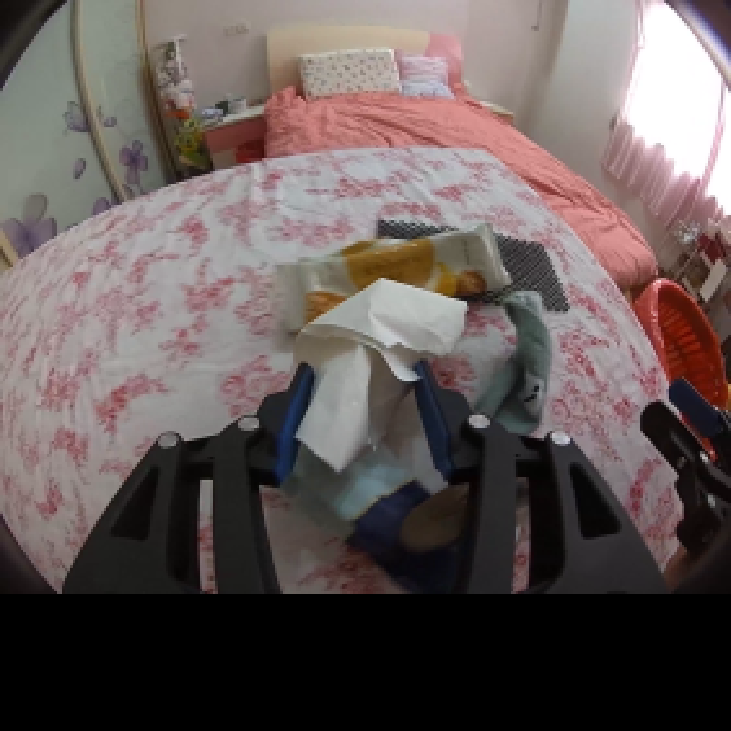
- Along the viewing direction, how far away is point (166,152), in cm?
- The depth of point (166,152) is 155.3 centimetres.
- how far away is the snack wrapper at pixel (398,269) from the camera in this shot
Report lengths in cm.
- The z-distance from the camera to the snack wrapper at pixel (398,269) is 16.3 centimetres.
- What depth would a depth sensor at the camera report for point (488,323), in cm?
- The range from the camera to point (488,323) is 17.3 centimetres.
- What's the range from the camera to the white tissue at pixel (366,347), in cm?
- Judging by eye, the white tissue at pixel (366,347) is 10.5 centimetres from the camera.
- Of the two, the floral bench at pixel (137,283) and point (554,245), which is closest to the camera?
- Of the floral bench at pixel (137,283) and point (554,245), nearest the camera position is the floral bench at pixel (137,283).
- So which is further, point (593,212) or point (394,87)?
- Of the two, point (593,212) and point (394,87), the farther is point (394,87).
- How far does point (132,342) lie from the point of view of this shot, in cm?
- The distance between the lens and point (132,342) is 15.1 centimetres.
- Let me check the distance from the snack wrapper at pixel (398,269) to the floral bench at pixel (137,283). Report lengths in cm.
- Taking depth into account, the snack wrapper at pixel (398,269) and the floral bench at pixel (137,283) are 21.6 centimetres apart.
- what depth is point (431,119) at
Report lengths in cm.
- Relative to the camera, point (431,119) sits at a depth of 126.9 centimetres.
